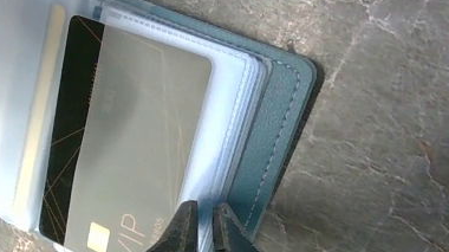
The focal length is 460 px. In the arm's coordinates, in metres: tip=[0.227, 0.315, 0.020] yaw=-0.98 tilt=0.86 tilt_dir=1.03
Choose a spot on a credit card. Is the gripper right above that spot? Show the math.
Credit card: at (136, 140)
Spot straight below the gripper: (216, 207)
Gap right in the image ≈ -0.025 m
Gap up in the image ≈ 0.023 m
Image right, in the arm's axes = (cos(yaw), sin(yaw)) = (cos(-0.98), sin(-0.98)) = (0.557, -0.830)
Image up, in the arm's axes = (-sin(yaw), cos(yaw)) = (0.830, 0.557)
Move = gap right × image right + gap up × image up = -0.025 × (0.557, -0.830) + 0.023 × (0.830, 0.557) = (0.005, 0.034) m
Goal = tip + move = (0.227, 0.315) + (0.005, 0.034) = (0.232, 0.349) m
Length of the move = √(0.005² + 0.034²) = 0.034 m
Lined up (within 0.02 m)? 0.034 ≥ 0.02, so no
